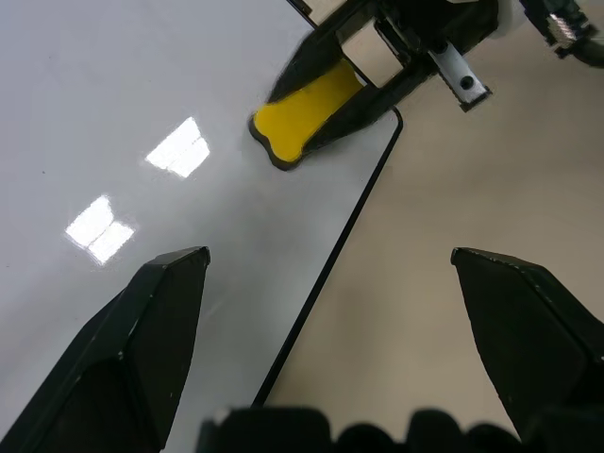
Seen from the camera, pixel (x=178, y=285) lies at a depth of 81 mm.
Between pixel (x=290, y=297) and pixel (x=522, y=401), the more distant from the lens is pixel (x=290, y=297).
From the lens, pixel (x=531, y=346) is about 70 mm away.
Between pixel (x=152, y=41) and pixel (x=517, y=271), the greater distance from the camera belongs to pixel (x=152, y=41).
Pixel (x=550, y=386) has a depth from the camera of 65 mm.
